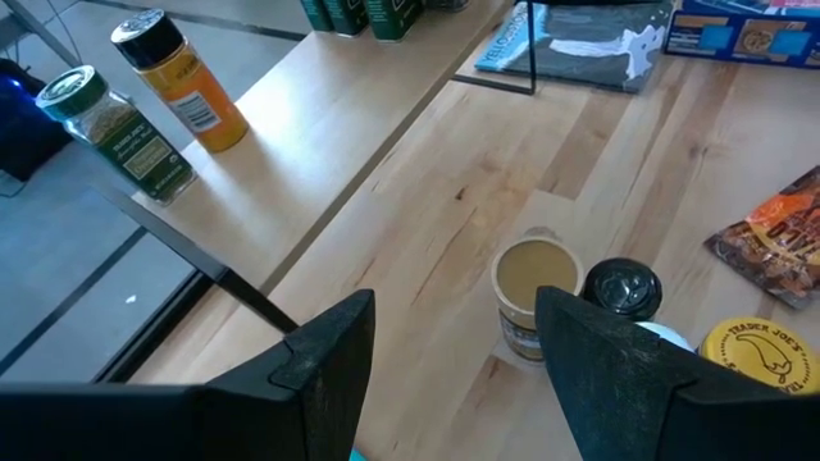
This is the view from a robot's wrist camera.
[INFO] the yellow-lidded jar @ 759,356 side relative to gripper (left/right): Right.
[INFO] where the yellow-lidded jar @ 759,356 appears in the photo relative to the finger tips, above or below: Below.
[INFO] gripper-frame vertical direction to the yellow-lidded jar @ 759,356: Down.
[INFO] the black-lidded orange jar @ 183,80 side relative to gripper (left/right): Left.
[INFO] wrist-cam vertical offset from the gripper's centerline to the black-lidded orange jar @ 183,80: Up 2 inches.
